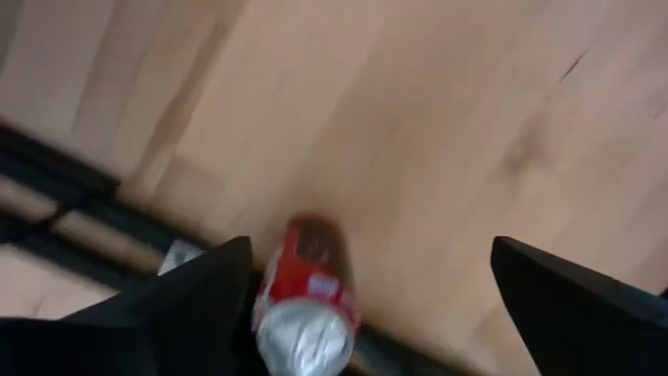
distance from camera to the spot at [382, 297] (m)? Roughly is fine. Somewhere near 0.32 m.
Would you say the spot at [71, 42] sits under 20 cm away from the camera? No
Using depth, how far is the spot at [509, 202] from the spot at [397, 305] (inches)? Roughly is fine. 6 in or so.
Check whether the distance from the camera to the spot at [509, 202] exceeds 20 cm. Yes
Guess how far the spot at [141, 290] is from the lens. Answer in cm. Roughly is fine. 7 cm, roughly.
